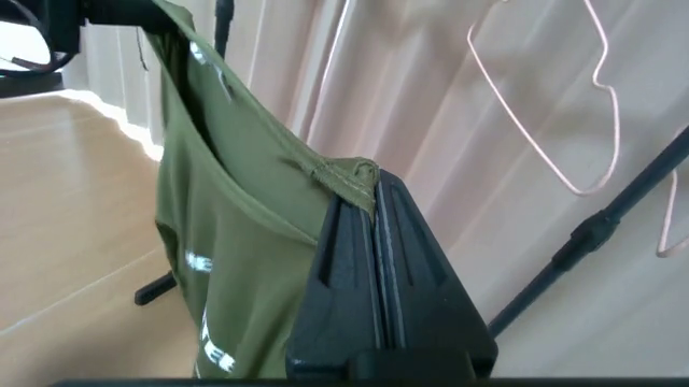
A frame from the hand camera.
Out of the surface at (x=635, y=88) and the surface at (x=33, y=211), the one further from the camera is the surface at (x=33, y=211).
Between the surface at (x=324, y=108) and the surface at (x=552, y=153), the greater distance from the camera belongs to the surface at (x=324, y=108).
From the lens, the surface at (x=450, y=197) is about 829 millimetres away.
